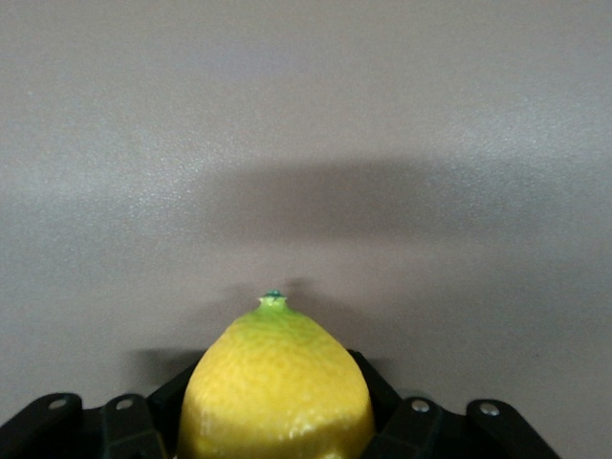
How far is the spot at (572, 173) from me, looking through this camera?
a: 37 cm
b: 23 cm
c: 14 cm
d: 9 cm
c
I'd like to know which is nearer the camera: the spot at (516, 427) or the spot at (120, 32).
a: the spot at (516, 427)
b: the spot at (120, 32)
a
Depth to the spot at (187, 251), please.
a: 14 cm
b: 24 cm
a
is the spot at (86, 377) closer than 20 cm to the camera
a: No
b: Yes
b
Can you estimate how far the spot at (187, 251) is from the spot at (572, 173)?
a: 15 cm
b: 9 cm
a
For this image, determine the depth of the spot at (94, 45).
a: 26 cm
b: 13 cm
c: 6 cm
b
